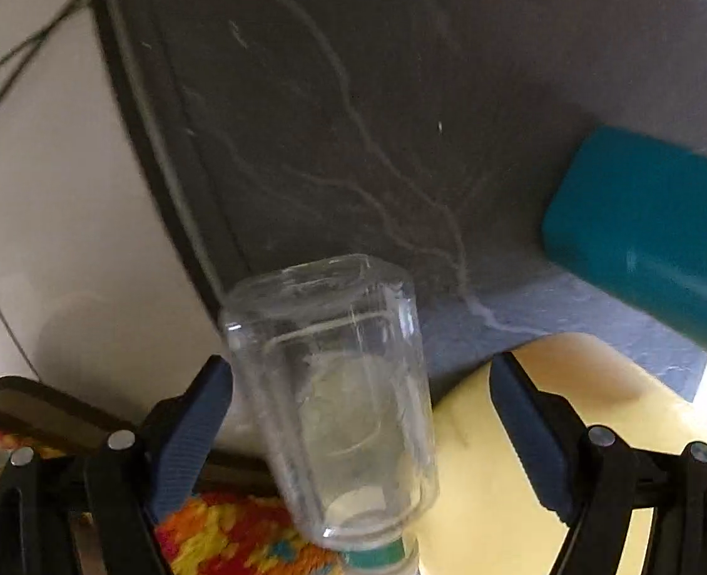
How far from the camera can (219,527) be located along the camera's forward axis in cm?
14.5

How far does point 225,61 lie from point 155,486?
11.2cm

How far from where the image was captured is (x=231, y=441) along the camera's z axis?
15.4 cm

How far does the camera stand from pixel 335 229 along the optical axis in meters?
0.12

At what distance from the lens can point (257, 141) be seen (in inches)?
4.18

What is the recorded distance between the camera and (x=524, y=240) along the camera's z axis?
13.8 centimetres

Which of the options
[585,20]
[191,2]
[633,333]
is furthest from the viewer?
[633,333]

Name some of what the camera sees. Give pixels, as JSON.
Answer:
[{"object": "yellow bowl", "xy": [493, 524]}, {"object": "clear bottle", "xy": [343, 393]}]

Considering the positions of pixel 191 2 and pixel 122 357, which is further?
pixel 122 357

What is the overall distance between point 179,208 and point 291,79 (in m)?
0.05

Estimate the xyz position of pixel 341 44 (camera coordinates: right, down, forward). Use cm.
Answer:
(-0.4, -7.2, 9.9)

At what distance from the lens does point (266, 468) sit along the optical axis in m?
0.17

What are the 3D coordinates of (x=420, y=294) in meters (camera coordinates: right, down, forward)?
(0.024, 0.002, 0.139)

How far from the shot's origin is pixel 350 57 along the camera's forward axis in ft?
0.33

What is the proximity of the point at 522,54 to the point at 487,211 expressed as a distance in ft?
0.20

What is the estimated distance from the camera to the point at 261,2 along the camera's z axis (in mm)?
89

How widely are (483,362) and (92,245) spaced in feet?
0.53

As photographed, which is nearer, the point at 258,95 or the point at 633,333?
the point at 258,95
